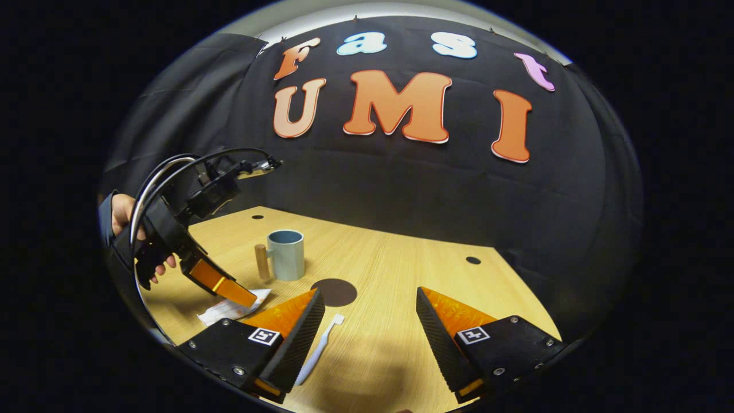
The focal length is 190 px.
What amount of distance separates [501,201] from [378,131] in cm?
47.6

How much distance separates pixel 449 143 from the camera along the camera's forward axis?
0.481 m

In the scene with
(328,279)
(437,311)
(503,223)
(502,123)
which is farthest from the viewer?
(503,223)

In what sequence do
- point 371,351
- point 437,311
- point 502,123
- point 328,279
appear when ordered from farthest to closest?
1. point 502,123
2. point 328,279
3. point 371,351
4. point 437,311

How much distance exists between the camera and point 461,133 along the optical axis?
1.498 ft

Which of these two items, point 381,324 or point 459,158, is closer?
point 381,324

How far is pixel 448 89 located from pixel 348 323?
717 mm

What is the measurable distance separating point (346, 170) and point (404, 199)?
23.2 centimetres

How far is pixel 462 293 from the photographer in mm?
324

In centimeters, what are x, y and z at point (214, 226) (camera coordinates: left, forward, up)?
(57.1, 49.7, -6.1)

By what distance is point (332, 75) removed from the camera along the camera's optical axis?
515 millimetres

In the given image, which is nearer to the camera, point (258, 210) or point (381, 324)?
point (381, 324)

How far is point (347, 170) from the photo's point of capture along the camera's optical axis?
63.1 cm

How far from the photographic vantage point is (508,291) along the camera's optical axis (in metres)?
0.309

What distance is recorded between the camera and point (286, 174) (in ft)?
2.401

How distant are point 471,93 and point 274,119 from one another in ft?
2.632

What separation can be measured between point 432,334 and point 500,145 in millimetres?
581

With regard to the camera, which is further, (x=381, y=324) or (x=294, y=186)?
(x=294, y=186)

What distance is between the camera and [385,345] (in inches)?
7.70

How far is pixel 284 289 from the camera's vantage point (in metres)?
0.294

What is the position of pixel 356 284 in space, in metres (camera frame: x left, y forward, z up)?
(0.025, 0.347, -0.168)

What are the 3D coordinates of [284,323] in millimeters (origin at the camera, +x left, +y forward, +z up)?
(50, 81, -75)

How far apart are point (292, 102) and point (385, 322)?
89.2 centimetres
